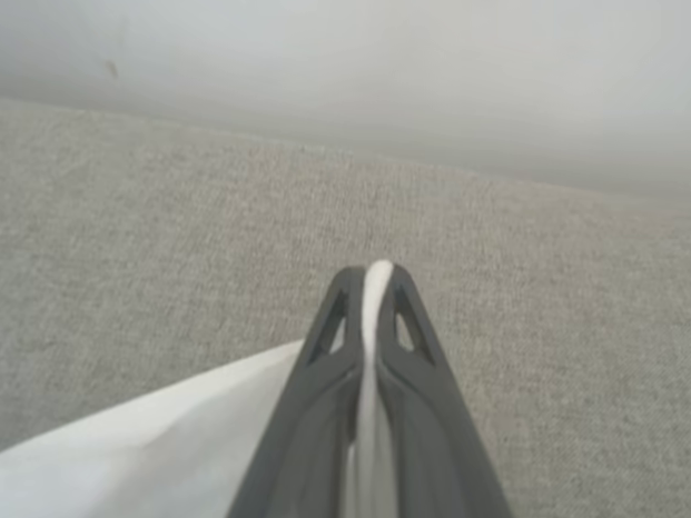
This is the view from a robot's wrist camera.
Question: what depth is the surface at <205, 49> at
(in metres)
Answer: About 0.323 metres

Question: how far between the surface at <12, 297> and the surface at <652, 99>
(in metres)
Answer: About 0.325 metres

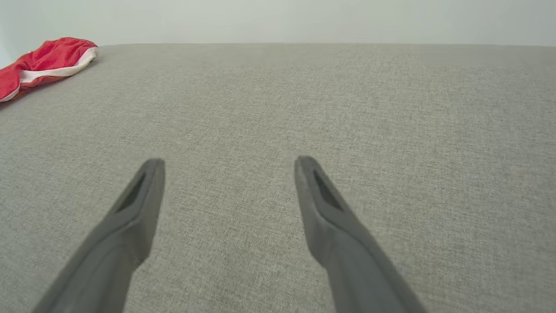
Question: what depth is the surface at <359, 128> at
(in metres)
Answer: About 0.238 metres

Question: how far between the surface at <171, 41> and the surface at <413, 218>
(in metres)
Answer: About 0.656 metres

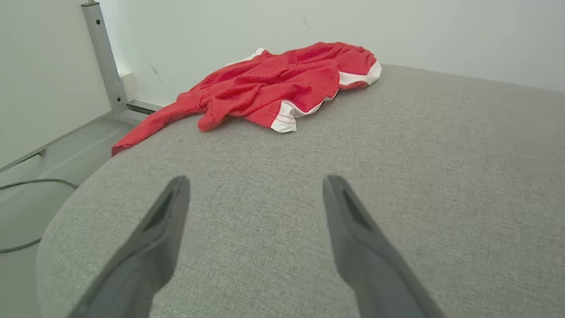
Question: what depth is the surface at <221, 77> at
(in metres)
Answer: About 0.505 metres

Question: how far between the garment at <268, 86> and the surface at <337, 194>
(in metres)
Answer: About 0.302 metres

